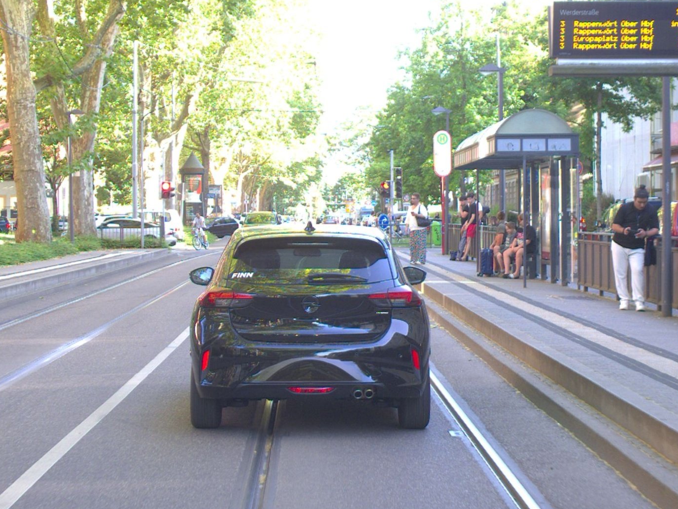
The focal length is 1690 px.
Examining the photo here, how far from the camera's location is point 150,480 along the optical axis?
9.73 meters

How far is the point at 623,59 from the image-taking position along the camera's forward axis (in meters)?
17.8

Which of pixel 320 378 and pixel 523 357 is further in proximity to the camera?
pixel 523 357

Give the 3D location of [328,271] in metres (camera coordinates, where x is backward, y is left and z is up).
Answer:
(-11.36, 0.07, -0.11)

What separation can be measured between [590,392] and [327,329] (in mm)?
2427

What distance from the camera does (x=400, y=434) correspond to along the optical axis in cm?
1180

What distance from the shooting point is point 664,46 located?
17.7 metres

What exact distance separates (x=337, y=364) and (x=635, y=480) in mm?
2307

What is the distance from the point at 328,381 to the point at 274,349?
425 millimetres

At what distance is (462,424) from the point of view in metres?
12.4

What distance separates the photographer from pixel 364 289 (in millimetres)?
11232

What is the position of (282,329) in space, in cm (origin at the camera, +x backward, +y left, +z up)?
(-1120, 38, -49)

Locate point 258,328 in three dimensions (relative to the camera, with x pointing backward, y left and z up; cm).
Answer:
(-1120, 53, -49)

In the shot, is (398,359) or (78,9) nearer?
(398,359)

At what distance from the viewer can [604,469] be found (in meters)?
9.91

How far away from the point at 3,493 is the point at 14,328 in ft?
45.2

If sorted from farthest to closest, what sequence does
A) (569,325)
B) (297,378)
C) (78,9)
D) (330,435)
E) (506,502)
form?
(78,9) > (569,325) > (330,435) > (297,378) > (506,502)

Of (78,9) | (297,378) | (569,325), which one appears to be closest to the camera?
(297,378)

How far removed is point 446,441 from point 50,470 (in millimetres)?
2930

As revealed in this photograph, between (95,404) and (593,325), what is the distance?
6.75 metres

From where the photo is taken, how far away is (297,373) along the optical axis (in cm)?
1104

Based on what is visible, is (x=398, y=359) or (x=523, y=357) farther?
(x=523, y=357)

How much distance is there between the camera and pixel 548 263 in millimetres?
32251
